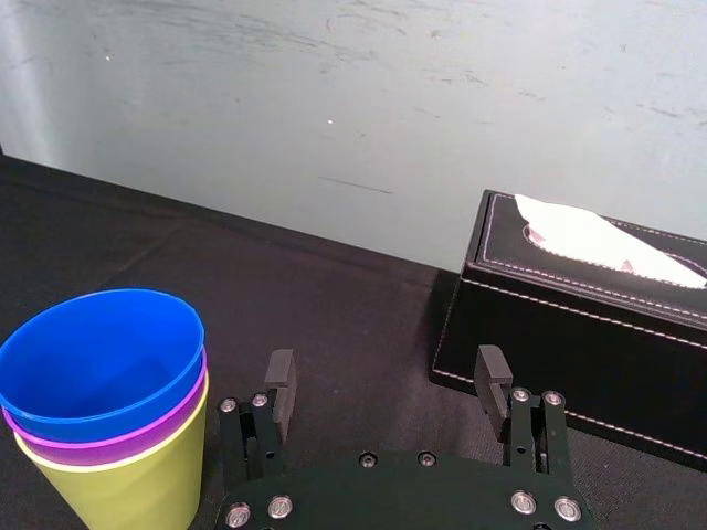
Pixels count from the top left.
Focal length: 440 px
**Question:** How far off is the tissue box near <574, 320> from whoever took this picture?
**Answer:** Approx. 23.5 cm.

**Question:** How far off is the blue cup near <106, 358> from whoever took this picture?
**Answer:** Approx. 18.1 cm.

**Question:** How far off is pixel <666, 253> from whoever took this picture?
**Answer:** Approx. 28.1 cm.

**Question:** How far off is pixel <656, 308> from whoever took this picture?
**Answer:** Approx. 22.5 cm.

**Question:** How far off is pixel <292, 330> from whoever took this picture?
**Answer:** Approx. 31.8 cm.

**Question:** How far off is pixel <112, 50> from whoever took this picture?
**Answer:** Approx. 69.8 cm.

